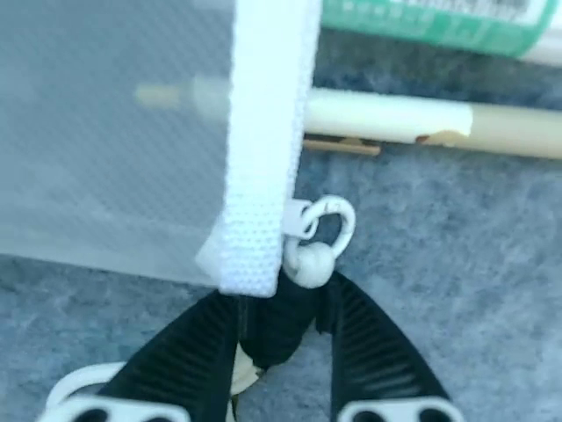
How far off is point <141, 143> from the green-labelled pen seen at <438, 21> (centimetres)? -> ~7.4 cm
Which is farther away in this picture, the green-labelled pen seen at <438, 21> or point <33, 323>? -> point <33, 323>
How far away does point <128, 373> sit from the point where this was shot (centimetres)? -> ~8.3 cm
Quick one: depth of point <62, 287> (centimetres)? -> ~12.0 cm
